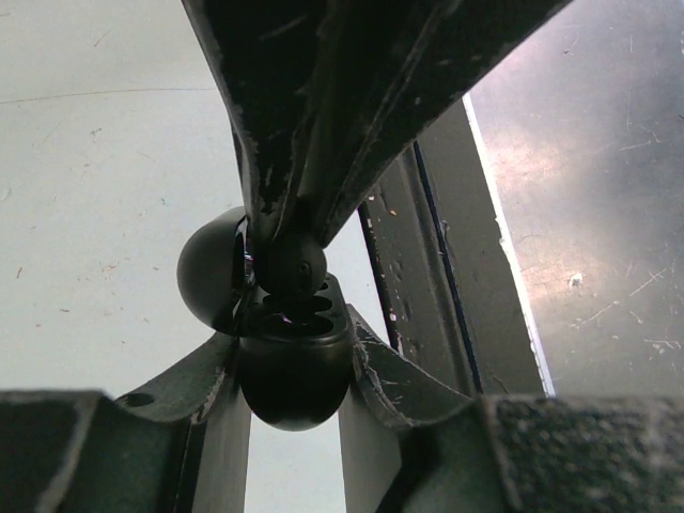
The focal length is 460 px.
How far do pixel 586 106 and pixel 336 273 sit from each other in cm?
32.1

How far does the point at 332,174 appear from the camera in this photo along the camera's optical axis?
0.075 m

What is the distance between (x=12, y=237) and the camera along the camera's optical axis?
0.280 m

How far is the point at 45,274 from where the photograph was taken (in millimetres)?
283

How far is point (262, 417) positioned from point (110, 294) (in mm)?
268

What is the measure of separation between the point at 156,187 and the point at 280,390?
268 millimetres

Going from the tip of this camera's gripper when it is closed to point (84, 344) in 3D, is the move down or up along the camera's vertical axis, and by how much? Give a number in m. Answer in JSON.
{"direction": "down", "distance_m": 0.038}

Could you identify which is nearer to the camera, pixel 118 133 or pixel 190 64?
pixel 118 133

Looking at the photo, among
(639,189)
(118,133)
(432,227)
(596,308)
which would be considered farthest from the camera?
(639,189)

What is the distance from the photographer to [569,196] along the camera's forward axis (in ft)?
1.456

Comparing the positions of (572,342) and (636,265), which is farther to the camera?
(636,265)

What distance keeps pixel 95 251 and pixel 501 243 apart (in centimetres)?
32.1

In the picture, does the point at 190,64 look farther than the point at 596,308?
No

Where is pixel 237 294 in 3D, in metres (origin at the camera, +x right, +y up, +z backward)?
(-0.022, -0.008, -0.093)

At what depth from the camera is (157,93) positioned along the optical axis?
33.3cm

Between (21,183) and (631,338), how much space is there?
510 millimetres

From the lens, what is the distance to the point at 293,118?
0.059 meters

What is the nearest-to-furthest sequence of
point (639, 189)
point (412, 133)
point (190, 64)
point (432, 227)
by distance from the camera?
point (412, 133) → point (190, 64) → point (432, 227) → point (639, 189)

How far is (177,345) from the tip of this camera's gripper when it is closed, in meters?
0.187

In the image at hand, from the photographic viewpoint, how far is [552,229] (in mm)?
428

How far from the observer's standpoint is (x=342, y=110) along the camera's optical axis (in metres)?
0.062

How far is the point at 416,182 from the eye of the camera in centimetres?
39.1

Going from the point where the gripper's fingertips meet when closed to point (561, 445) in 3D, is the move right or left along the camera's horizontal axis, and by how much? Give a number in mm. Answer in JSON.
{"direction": "right", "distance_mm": 29}

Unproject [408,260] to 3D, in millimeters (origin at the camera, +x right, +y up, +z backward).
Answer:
(52, -3, -373)

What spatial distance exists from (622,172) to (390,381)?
0.482 meters

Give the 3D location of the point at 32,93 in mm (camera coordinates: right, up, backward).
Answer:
(-216, 114, -302)

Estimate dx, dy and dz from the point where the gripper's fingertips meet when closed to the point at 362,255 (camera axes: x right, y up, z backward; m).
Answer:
(0.030, 0.020, -0.214)
